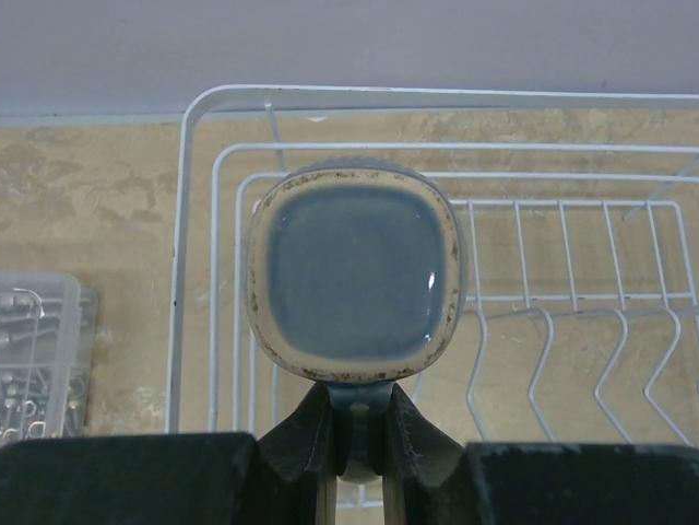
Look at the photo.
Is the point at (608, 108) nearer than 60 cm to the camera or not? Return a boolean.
true
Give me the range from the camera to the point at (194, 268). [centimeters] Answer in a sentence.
The camera's distance to the point at (194, 268) comes out to 30.2 cm.
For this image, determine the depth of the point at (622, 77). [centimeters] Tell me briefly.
The point at (622, 77) sits 31.7 cm from the camera.
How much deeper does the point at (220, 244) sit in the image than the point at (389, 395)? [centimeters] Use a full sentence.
Subtracting the depth of the point at (389, 395) from that of the point at (220, 244) gives 19.3 cm.
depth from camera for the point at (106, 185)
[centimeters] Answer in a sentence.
The camera's distance to the point at (106, 185) comes out to 31.2 cm.
